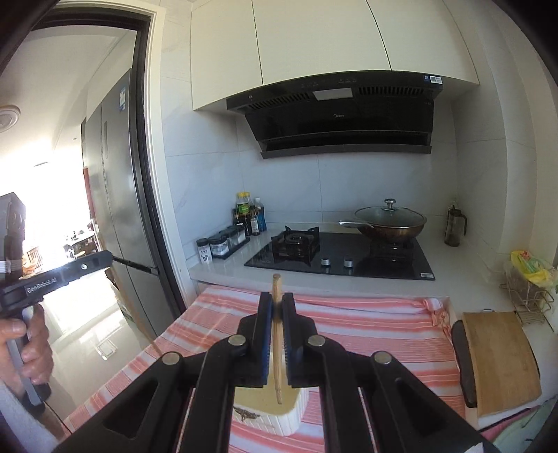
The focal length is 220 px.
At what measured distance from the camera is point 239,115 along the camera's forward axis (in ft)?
3.805

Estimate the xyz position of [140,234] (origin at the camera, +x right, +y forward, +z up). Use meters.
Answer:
(-0.676, 0.920, 0.033)

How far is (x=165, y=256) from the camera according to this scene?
0.855 m

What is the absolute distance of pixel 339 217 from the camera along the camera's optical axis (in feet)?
3.829

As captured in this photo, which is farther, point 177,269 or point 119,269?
point 119,269

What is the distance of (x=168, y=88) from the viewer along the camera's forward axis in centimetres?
68.1

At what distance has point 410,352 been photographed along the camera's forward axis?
415 millimetres

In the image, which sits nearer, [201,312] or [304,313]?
[304,313]

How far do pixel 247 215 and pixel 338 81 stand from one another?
2.838 ft

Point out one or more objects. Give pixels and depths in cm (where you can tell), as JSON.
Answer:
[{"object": "lidded wok", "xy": [387, 223], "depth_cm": 70.3}, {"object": "wooden cutting board", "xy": [503, 352]}, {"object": "cream holder", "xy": [289, 414], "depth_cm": 24.6}]

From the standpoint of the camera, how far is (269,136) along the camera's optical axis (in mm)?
1005

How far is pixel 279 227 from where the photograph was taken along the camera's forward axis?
1.312 m

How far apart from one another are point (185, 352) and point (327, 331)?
1.369 feet

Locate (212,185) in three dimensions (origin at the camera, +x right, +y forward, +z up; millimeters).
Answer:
(-328, 1058, 288)

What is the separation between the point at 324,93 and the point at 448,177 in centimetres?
76.7

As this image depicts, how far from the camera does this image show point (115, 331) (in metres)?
1.693

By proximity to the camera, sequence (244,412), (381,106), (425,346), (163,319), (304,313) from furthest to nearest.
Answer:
(163,319) > (381,106) > (304,313) > (425,346) > (244,412)

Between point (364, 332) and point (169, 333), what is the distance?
0.608 m
